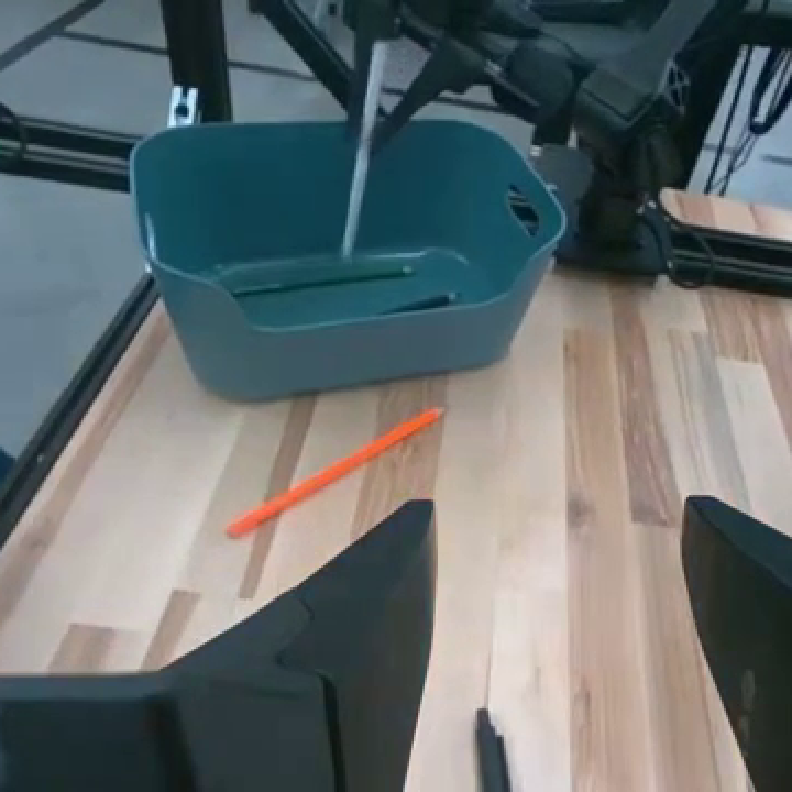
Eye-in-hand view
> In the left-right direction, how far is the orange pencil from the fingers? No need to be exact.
3 in left.
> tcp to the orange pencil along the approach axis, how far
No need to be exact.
14 in.
